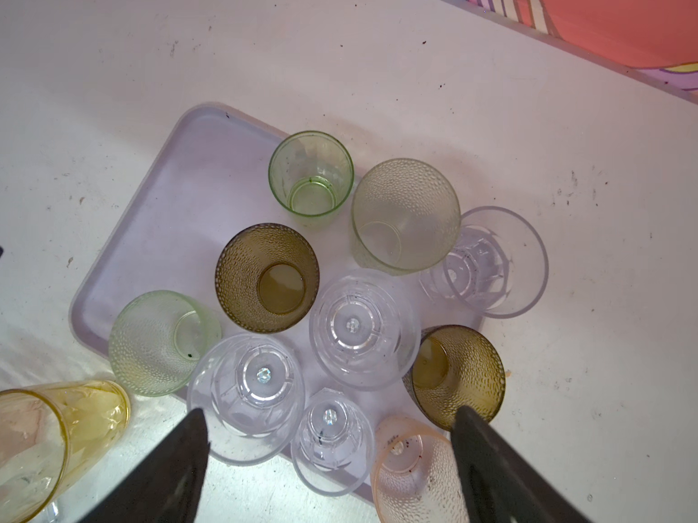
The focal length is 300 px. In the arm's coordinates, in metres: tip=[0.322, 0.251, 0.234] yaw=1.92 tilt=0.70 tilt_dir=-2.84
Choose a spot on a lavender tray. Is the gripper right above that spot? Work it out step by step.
Lavender tray: pixel (172, 205)
Going straight down, the gripper lands at: (321, 358)
Offset right in the image: about -0.165 m
Offset up in the image: about 0.148 m
Image right, in the arm's axes = (cos(yaw), sin(yaw)) = (cos(1.92), sin(1.92)) = (-0.342, 0.940)
Image up, in the arm's axes = (-sin(yaw), cos(yaw)) = (-0.940, -0.342)
Move = offset right * image right + offset up * image up = -0.165 * (-0.342, 0.940) + 0.148 * (-0.940, -0.342) = (-0.083, -0.206) m
Target = tip + move = (0.322, 0.251) + (-0.083, -0.206) = (0.239, 0.045) m
Distance to move = sqrt((-0.083)^2 + (-0.206)^2) = 0.222 m
Lined up (within 0.02 m)? 0.222 >= 0.02, so no
